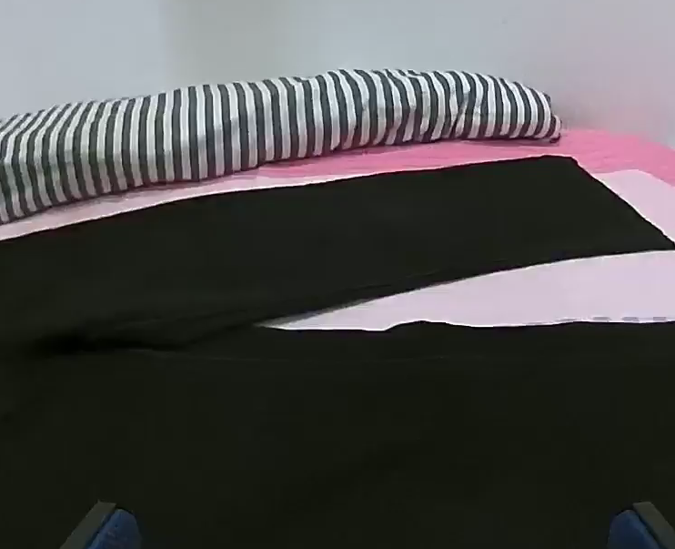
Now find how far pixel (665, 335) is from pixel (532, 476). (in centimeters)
15.9 centimeters
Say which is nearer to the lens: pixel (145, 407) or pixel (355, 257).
pixel (145, 407)
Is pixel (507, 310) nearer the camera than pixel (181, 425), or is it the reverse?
pixel (181, 425)
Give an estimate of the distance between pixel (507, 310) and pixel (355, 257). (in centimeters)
12.3 centimeters
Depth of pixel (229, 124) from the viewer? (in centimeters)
55.4 centimeters
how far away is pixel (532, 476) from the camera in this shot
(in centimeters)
25.7 centimeters
